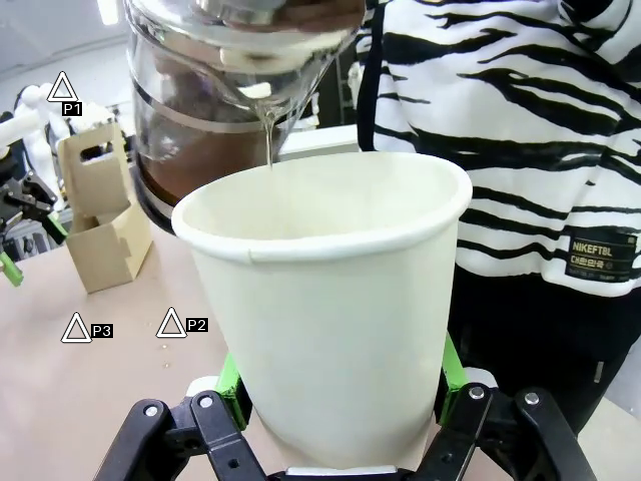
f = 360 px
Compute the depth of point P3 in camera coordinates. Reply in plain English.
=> About 37.4 centimetres from the camera.
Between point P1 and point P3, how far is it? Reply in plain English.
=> Close to 639.1 centimetres.
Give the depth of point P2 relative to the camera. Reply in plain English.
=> Around 37.3 centimetres.
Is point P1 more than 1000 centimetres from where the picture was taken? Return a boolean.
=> false
